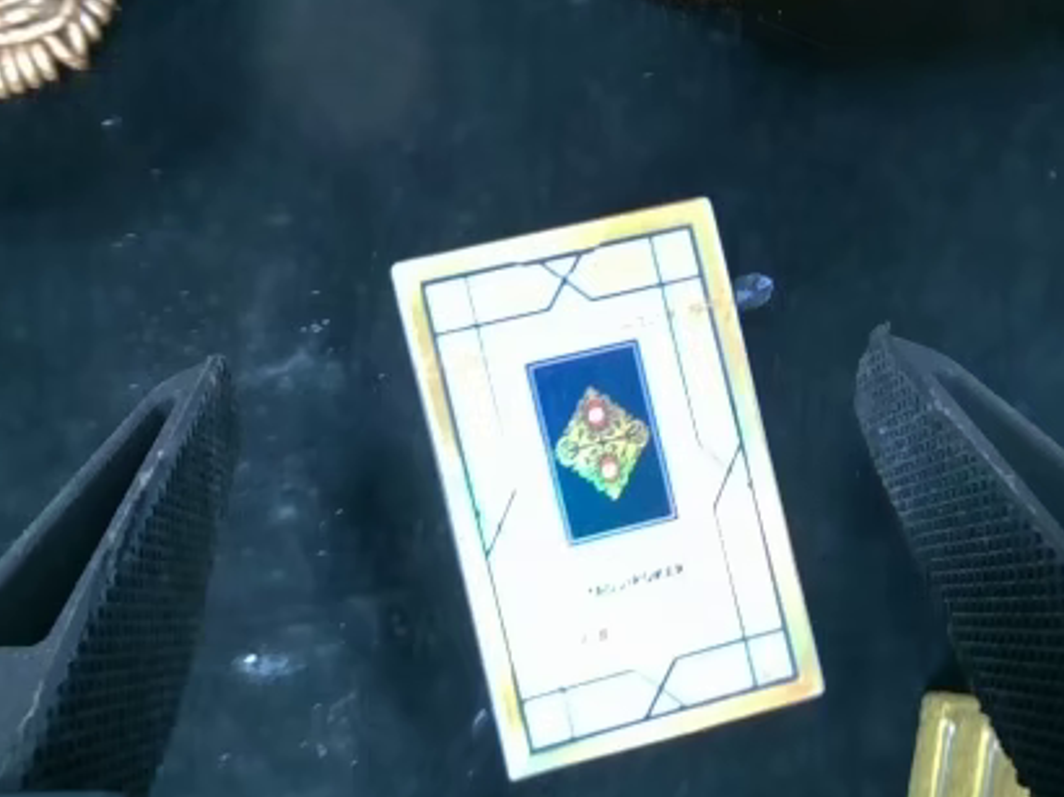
[request] width of the playing-card box?
[reply] 6.2 centimetres
[request] Could you tell me how long the playing-card box is in the real world?
[reply] 9.7 centimetres
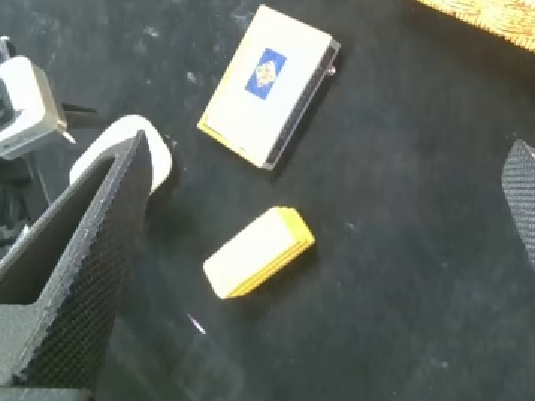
[request] width of the yellow block?
[reply] 3.4 centimetres
[request] Could you tell me how long the yellow block is in the real world?
[reply] 7.3 centimetres
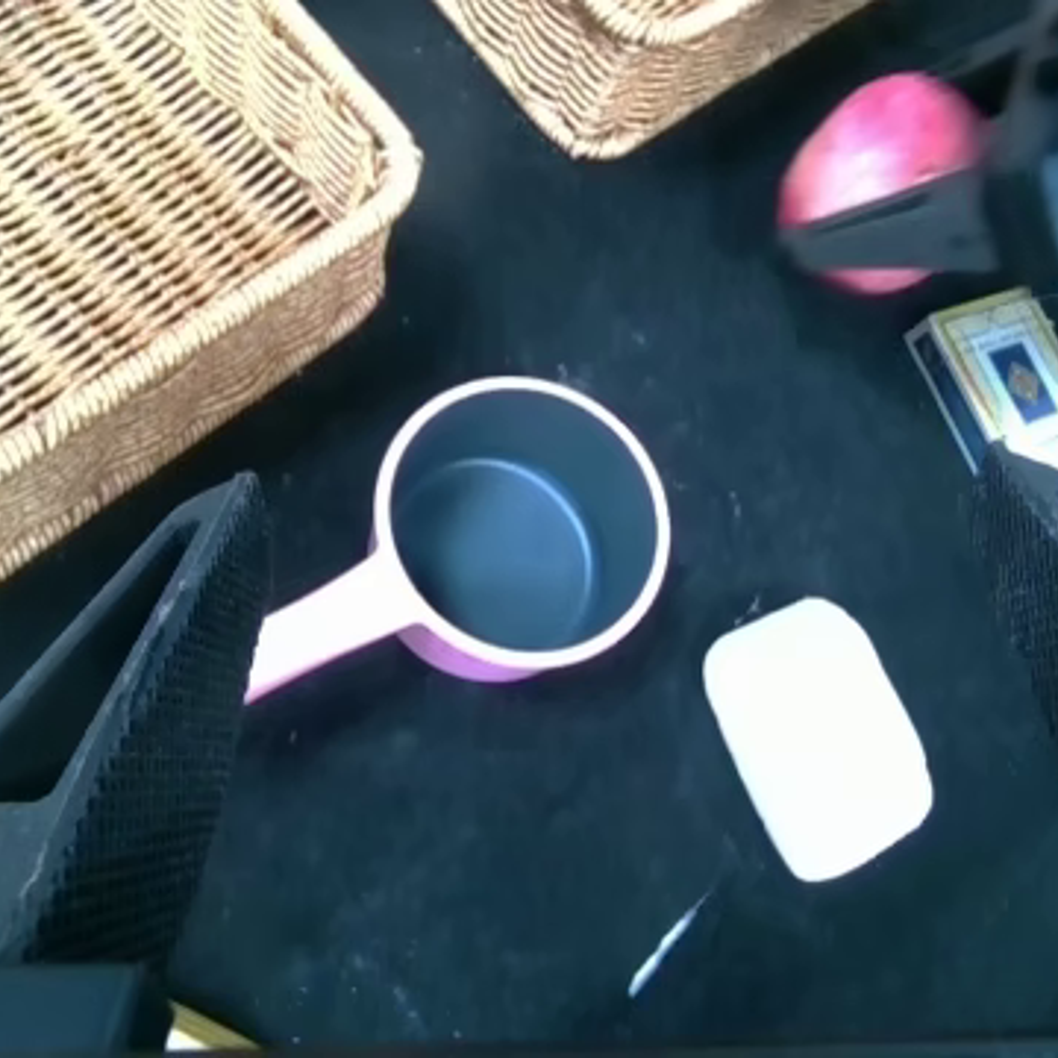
[request] width of the white rounded bar?
[reply] 6.0 centimetres
[request] Could you tell me how long the white rounded bar is in the real world?
[reply] 8.5 centimetres
